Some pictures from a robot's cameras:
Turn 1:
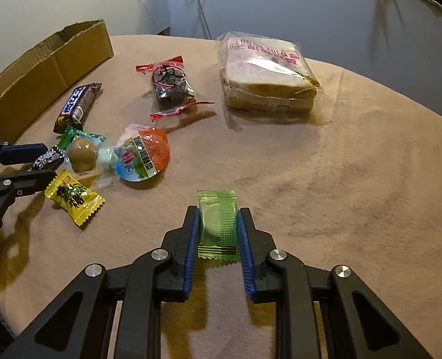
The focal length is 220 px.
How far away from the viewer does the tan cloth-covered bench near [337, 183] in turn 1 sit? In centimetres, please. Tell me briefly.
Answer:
I'd estimate 14.1cm.
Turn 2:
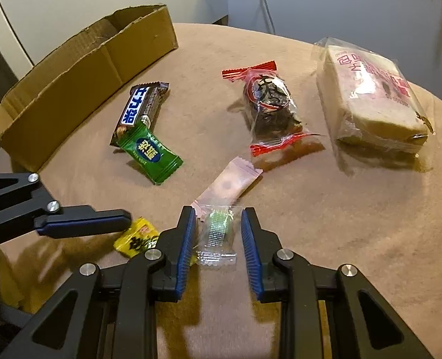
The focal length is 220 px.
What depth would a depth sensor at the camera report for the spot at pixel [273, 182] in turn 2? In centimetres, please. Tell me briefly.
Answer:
About 13.7cm.
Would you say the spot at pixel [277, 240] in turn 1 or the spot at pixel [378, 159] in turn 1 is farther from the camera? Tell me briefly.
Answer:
That's the spot at pixel [378, 159] in turn 1.
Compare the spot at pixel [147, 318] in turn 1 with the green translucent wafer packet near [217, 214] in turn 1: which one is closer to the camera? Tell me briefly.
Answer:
The spot at pixel [147, 318] in turn 1 is the nearer one.
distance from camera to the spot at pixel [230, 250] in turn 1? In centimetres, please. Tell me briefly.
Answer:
The spot at pixel [230, 250] in turn 1 sits about 11.7cm away.
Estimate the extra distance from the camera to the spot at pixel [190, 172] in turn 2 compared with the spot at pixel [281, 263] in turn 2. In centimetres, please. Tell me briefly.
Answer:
Around 7.3cm, I think.
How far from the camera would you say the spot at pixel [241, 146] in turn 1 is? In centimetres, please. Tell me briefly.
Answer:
It's about 16.4cm away.
